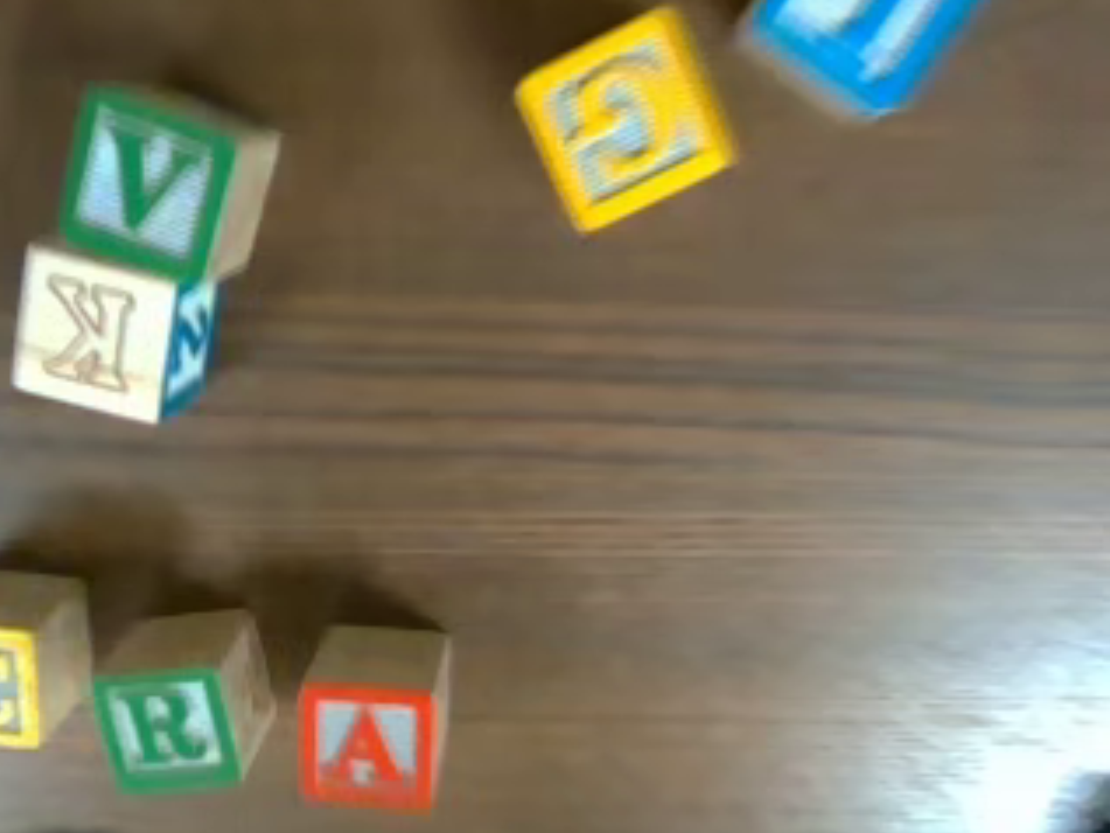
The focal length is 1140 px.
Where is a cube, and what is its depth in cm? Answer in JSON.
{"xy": [625, 113], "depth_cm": 19.7}
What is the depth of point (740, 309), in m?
0.238
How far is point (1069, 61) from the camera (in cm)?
21.9
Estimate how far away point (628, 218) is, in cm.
23.3
